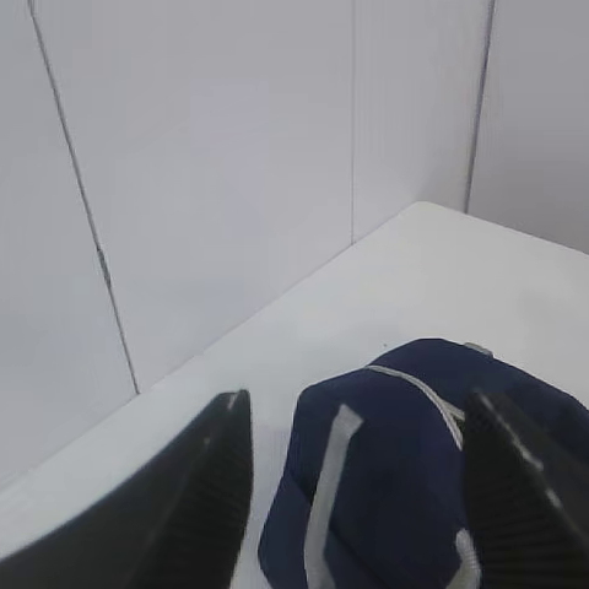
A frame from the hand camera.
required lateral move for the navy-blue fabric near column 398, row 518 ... Right
